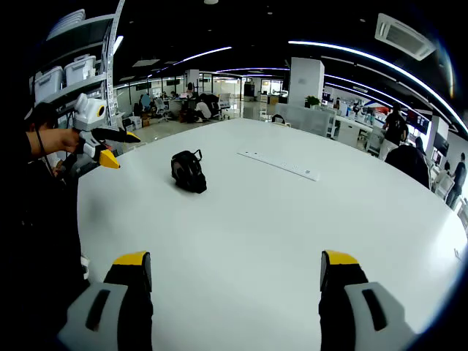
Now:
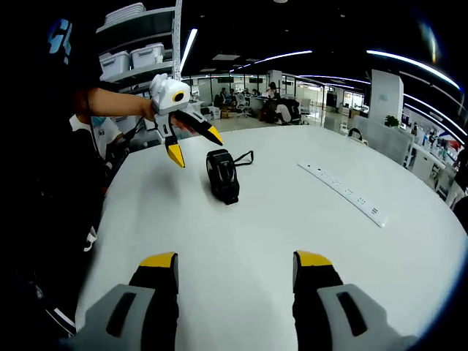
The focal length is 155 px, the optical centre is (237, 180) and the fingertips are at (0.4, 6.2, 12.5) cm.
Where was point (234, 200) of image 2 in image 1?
[203, 188]
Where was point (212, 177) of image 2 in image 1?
[182, 174]
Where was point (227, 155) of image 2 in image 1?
[191, 154]
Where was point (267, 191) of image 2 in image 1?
[224, 177]
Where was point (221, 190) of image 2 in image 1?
[192, 183]
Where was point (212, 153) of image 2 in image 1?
[179, 155]
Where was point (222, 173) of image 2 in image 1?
[192, 169]
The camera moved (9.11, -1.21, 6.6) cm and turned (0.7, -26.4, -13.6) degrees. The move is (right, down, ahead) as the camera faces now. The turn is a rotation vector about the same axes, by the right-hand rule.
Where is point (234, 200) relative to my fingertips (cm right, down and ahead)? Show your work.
Same point in image 1: (203, 188)
Lens distortion: small
Without the rotation = (203, 188) rotated by (-0.7, 26.4, 13.6) degrees = (274, 190)
Shift in x = 274 - 234 = 40 px
Pixels from centre = 274 - 237 = 37 px
Depth = (focal length × move right - pixels from centre × move ahead) / shift = (155 × 9.11 - 37 × 6.6) / 40 = (1412.05 - 244.2) / 40 = 1167.85 / 40 = 29.2 cm
Right of the camera = (x - centre x) × depth / focal length = (234 - 237) × 29.2 / 155 = -0.6 cm
Down from the camera = (y - centre y) × depth / focal length = (200 - 180) × 29.2 / 155 = 3.8 cm
Offset = (right, down, depth) - fingertips = (-0.6, 3.8, 29.2) - (0.4, 6.2, 12.5) = (-1.0, -2.4, 16.7) cm
Between the fingers? no
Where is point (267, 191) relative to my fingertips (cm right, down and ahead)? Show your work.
Same point in image 1: (224, 177)
Lens distortion: small
Without the rotation = (224, 177) rotated by (-0.7, 26.4, 13.6) degrees = (299, 185)
Shift in x = 299 - 267 = 32 px
Pixels from centre = 299 - 237 = 62 px
Depth = (focal length × move right - pixels from centre × move ahead) / shift = (155 × 9.11 - 62 × 6.6) / 32 = (1412.05 - 409.2) / 32 = 1002.85 / 32 = 31.3 cm
Right of the camera ≈ 6.2 cm
Down from the camera ≈ 2.4 cm
Offset = (right, down, depth) - fingertips = (6.2, 2.4, 31.3) - (0.4, 6.2, 12.5) = (5.8, -3.8, 18.8) cm
Between the fingers? no
